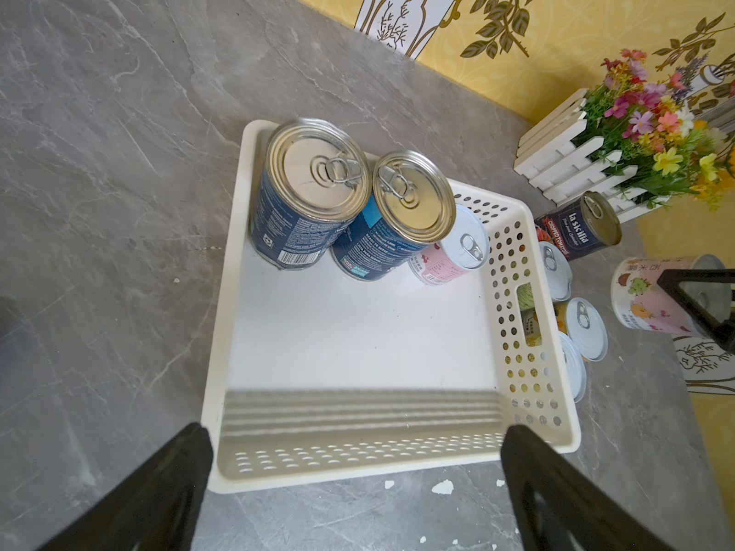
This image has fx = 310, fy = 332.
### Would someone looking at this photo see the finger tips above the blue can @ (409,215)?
no

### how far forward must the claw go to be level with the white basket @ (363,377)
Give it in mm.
roughly 172 millimetres

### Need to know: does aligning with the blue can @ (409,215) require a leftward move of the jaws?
no

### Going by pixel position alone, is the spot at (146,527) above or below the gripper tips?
below

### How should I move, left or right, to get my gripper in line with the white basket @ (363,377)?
right

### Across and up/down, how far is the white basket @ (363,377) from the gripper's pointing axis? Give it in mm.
right by 13 millimetres / down by 149 millimetres

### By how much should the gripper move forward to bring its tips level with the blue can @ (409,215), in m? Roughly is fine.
roughly 0.19 metres

